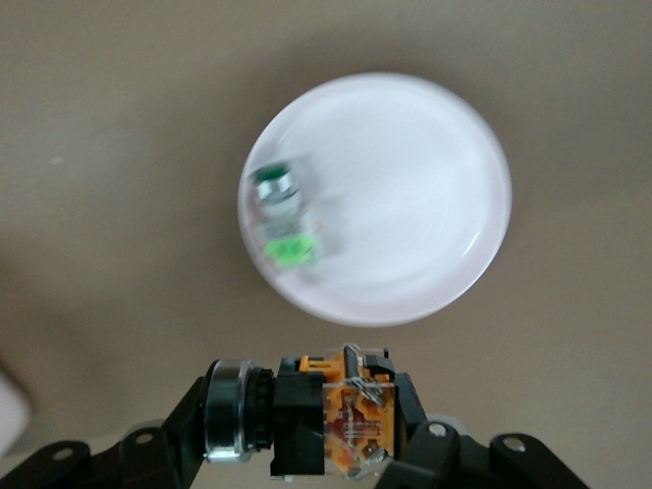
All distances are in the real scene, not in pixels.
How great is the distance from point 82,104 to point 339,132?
0.615 ft

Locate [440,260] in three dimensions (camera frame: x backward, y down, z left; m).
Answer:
(-0.303, 0.011, -0.086)

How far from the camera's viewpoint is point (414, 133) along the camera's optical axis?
0.262m

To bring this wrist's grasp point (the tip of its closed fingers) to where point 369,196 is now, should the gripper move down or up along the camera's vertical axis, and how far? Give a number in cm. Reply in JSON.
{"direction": "up", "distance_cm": 9.6}

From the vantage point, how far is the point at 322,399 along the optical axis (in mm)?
132

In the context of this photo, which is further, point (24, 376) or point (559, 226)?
point (24, 376)

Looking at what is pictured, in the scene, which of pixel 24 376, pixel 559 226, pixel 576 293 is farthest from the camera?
pixel 24 376

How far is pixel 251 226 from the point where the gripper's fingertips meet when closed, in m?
0.155

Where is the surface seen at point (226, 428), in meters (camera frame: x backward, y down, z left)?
(-0.129, 0.060, 0.033)

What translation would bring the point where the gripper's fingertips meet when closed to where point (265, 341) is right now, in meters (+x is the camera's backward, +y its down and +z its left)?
(-0.202, 0.029, 0.048)

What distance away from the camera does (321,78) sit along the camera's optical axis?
0.258 m

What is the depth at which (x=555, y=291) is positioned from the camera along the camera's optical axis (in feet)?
1.013

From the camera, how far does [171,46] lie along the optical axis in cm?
25.7

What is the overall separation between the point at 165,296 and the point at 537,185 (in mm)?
316

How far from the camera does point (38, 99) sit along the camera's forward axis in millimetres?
283

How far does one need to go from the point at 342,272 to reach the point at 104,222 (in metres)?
0.202

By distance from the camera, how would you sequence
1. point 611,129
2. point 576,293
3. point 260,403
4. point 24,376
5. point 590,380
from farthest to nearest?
1. point 24,376
2. point 590,380
3. point 576,293
4. point 611,129
5. point 260,403

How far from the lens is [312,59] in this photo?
0.828ft

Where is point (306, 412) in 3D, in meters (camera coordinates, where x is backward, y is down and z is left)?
(-0.131, 0.055, 0.007)

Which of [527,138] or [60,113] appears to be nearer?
[527,138]

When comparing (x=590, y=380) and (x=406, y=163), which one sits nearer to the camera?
(x=406, y=163)

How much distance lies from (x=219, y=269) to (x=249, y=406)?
214mm

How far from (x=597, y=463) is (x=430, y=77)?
1.341 ft

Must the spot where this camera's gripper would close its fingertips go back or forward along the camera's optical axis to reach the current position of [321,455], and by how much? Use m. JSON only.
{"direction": "back", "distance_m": 0.031}

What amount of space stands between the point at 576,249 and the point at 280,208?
0.220 metres

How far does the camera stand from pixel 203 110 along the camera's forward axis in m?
0.275

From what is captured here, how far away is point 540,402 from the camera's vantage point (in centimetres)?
36.3
